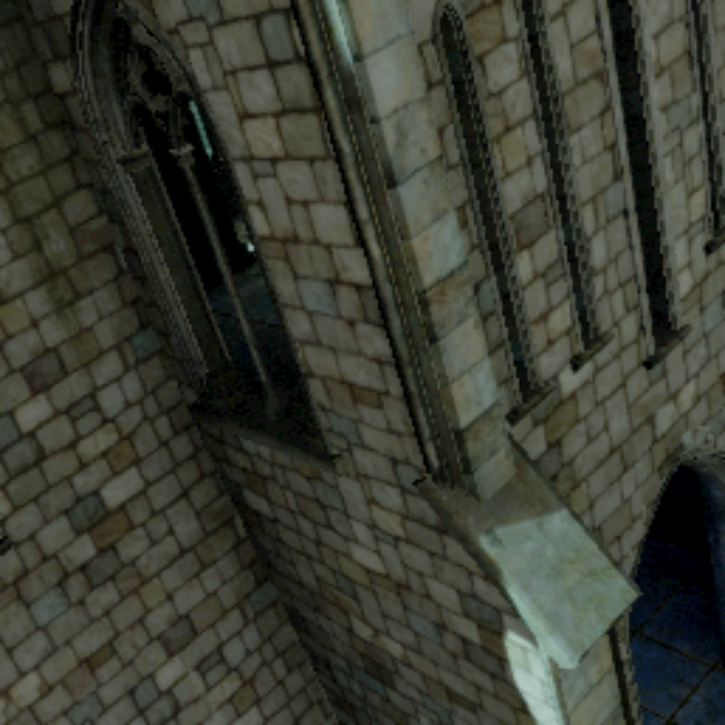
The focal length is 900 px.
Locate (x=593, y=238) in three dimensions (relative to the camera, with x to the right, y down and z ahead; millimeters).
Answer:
(2033, -1130, 8903)

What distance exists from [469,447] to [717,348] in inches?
188

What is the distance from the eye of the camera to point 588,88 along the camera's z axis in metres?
8.42

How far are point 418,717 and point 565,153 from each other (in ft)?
20.1

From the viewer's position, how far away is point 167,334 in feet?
31.3

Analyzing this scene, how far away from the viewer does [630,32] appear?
8778 mm

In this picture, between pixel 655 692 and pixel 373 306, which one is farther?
pixel 655 692

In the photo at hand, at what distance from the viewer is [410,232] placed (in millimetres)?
6441

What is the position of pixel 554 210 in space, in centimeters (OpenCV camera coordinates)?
(158, -132, 837)

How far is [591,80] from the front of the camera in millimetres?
8426

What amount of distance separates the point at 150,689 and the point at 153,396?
3.44 metres

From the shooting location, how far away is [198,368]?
9.51 meters

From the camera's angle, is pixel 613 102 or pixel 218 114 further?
pixel 613 102

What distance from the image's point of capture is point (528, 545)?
762cm

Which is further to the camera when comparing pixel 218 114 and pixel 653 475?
pixel 653 475

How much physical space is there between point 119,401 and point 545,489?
4.45m

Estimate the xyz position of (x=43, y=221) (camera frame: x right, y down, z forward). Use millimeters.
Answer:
(-3159, -1390, 8512)

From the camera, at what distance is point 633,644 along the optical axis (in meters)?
15.1

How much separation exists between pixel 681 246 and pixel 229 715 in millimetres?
7340

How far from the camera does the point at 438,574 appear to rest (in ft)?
26.8

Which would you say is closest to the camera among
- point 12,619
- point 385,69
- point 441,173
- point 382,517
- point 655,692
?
point 385,69

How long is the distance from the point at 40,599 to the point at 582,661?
17.5 ft

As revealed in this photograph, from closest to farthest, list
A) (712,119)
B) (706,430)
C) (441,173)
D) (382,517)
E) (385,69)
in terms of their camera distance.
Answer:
(385,69)
(441,173)
(382,517)
(712,119)
(706,430)
